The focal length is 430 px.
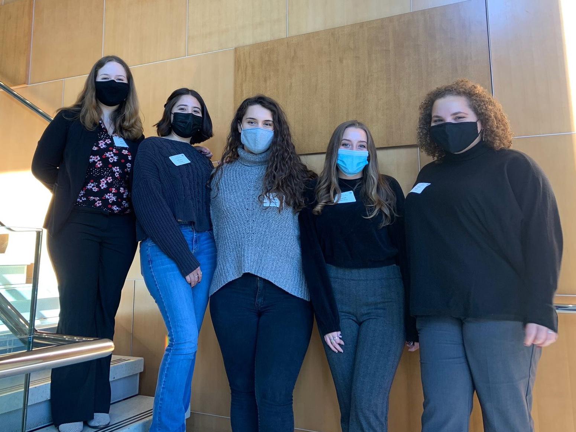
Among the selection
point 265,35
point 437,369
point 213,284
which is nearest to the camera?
point 437,369

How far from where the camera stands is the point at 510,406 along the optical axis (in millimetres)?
1369

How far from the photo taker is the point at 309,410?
228 centimetres

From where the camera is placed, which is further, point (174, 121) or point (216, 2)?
point (216, 2)

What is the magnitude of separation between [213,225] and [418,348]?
1.12 meters

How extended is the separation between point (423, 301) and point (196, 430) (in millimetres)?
1697

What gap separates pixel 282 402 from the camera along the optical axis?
5.19 feet

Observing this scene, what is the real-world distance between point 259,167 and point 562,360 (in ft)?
5.23

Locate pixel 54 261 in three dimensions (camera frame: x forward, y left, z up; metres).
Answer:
(1.89, 1.04, -0.20)

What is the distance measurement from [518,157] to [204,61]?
2.02m

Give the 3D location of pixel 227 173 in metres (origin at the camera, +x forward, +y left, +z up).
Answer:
(1.94, 0.27, 0.19)

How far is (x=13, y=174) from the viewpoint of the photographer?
2.96 meters

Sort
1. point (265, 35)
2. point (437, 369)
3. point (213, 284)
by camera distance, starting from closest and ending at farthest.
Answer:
1. point (437, 369)
2. point (213, 284)
3. point (265, 35)

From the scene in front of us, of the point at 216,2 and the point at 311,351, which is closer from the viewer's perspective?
the point at 311,351

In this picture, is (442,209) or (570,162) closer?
(442,209)

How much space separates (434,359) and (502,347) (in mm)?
231

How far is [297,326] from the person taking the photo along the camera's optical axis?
1688 millimetres

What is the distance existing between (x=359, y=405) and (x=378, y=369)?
0.15 m

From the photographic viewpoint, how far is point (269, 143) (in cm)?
193

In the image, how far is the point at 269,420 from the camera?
156cm

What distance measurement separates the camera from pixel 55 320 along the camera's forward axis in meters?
1.95

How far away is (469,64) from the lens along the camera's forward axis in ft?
6.99

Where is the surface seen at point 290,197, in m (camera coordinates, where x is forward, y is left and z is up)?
(1.85, -0.01, 0.08)
